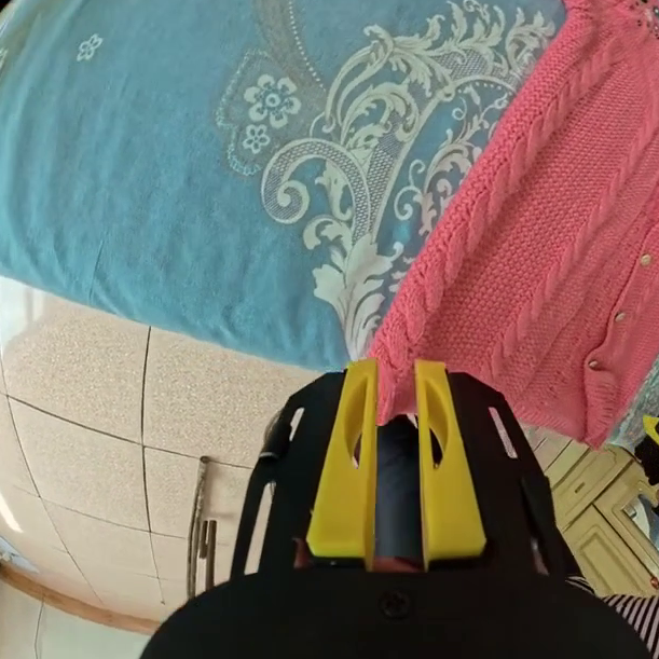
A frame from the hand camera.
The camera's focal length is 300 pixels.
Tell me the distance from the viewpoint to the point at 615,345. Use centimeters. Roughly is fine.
Roughly 31 cm from the viewpoint.
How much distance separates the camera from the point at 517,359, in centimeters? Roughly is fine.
Estimated at 27 cm.
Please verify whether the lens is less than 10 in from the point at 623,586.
nope
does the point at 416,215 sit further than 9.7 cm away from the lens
yep
